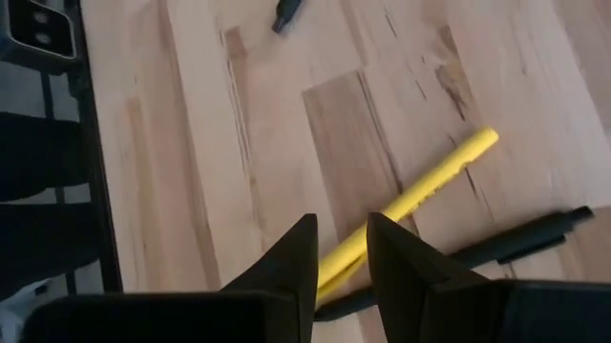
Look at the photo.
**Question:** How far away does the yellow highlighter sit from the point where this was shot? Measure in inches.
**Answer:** 6.6 inches.

